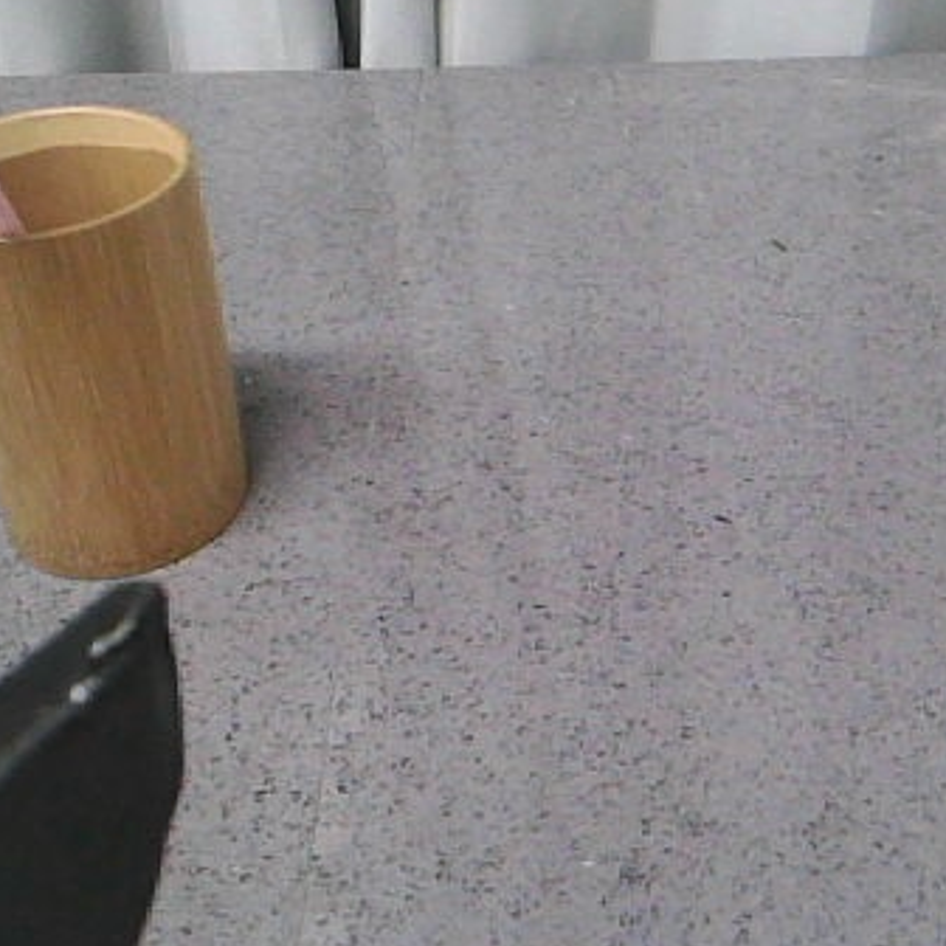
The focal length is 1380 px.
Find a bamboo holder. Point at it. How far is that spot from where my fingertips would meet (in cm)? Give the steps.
Where the fingertips would meet: at (601, 673), depth: about 11.7 cm
Bamboo holder: at (83, 325), depth: about 38.7 cm
Ahead = object depth - fingertip depth = 38.7 - 11.7 = 27.0 cm
Right of the fingertips: about -13.7 cm
Down from the fingertips: about -2.3 cm
Total distance = sqrt(ahead^2 + right^2 + down^2) = sqrt(27.0^2 + (-13.7)^2 + (-2.3)^2) = 30.4 cm
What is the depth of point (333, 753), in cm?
38.7
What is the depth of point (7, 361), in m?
0.391
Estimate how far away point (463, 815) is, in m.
0.370
